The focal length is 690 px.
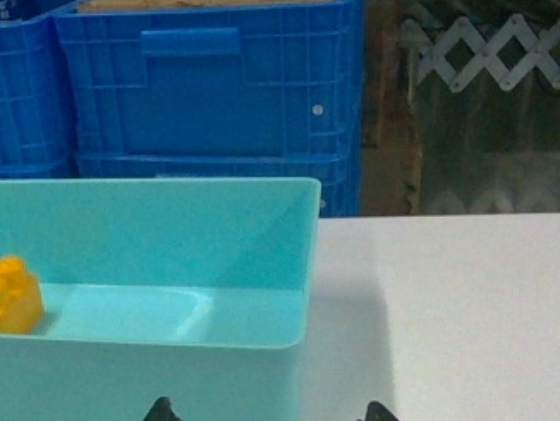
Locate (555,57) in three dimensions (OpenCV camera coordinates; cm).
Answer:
(52.7, -29.2, 143.4)

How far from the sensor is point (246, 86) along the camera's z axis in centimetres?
71.9

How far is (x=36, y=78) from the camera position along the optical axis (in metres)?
0.72

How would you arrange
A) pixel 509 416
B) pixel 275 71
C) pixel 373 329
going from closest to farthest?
1. pixel 509 416
2. pixel 373 329
3. pixel 275 71

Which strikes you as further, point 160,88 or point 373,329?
point 160,88

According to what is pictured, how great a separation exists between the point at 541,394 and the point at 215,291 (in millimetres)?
255

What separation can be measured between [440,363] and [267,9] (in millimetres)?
378

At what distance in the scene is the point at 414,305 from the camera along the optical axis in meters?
0.56

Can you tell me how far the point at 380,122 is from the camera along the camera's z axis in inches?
43.26

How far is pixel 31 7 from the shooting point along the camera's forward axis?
1.05 m

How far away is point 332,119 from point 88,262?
0.29 m

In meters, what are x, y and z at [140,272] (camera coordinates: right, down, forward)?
(-0.120, 0.053, 0.574)

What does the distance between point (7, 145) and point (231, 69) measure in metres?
0.26

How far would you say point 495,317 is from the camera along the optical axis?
0.54m

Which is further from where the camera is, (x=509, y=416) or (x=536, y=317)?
(x=536, y=317)

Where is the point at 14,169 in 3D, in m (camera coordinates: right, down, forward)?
(-0.297, -0.046, 0.748)

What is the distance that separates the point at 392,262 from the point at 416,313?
0.09 m

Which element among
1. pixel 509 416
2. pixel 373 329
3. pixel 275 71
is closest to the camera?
pixel 509 416

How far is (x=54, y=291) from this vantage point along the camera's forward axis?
0.57 metres

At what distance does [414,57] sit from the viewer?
1.41 meters

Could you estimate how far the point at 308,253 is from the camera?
445 millimetres

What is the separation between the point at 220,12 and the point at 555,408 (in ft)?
1.51
